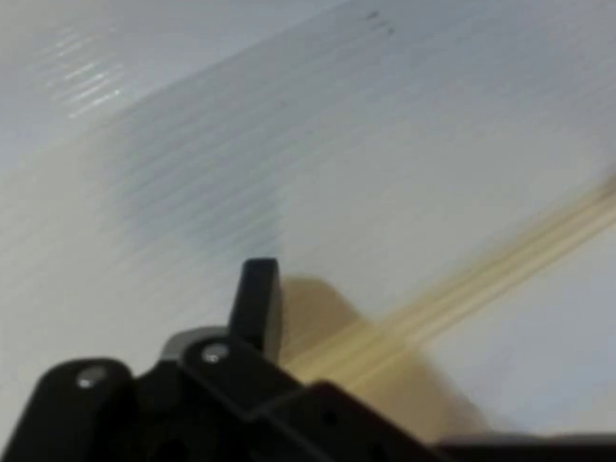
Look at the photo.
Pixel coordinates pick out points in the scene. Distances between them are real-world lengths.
How far would I have to move to get from pixel (x=293, y=42) to pixel (x=400, y=41) in a straight line?
Answer:
1.3 inches.
Along the viewing direction, how far away is pixel (x=400, y=41)?
Answer:
8.2 inches.
Estimate depth: pixel (x=344, y=418).
Answer:
3.6 inches.
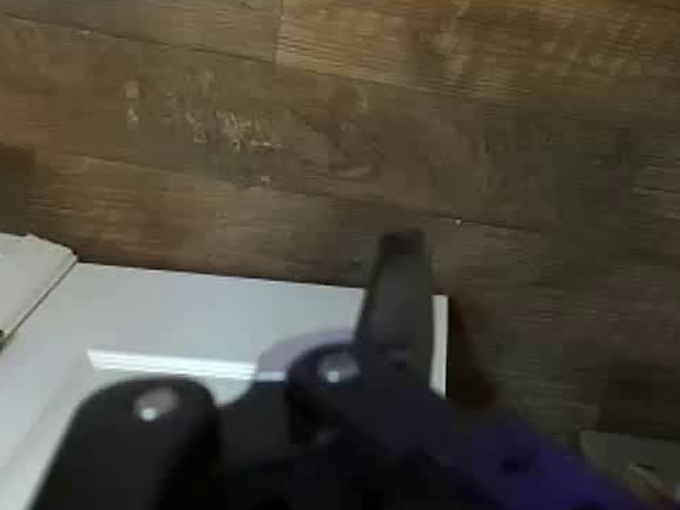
How far would I have to move to get from pixel (x=609, y=13) to pixel (x=56, y=57) in a straight line?
Answer:
24.8 inches.
Along the viewing direction, how far away is pixel (x=56, y=57)?
Answer:
48.0 inches.
Estimate depth: pixel (x=45, y=236).
Answer:
51.2 inches.
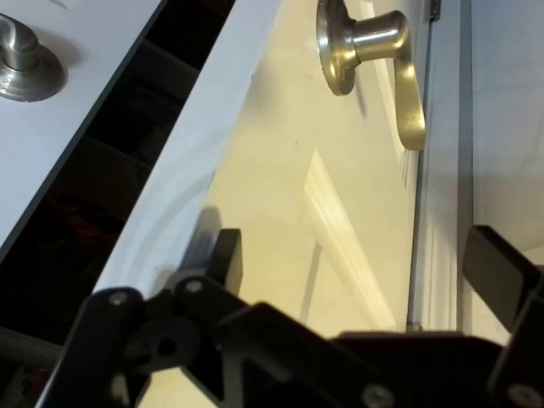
How far would I have to move to get from pixel (x=445, y=105) to pixel (x=445, y=63) in a straight line?
Answer:
4.4 inches.
Along the viewing direction, how far away is pixel (x=125, y=169)?
Answer:
28.1 inches.
Estimate depth: pixel (x=538, y=300).
Answer:
4.0 inches.
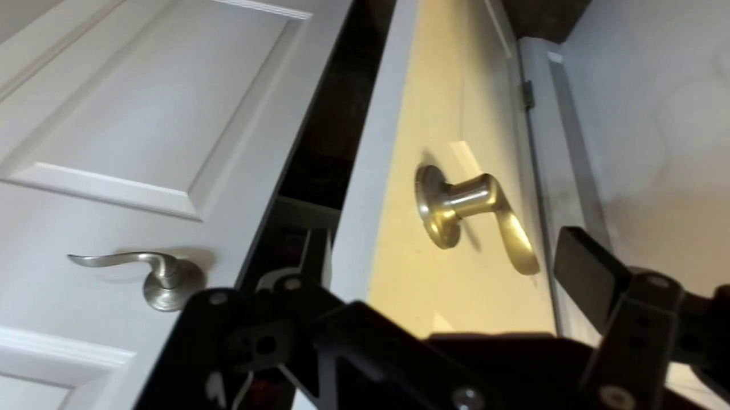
How far would I have to move to get from pixel (x=0, y=31) to pixel (x=199, y=172) in a straight line?
Answer:
20.2 inches.
Along the viewing direction, how far away is pixel (x=226, y=194)?
Answer:
23.9 inches.
Estimate depth: pixel (x=604, y=367).
Answer:
3.0 inches.
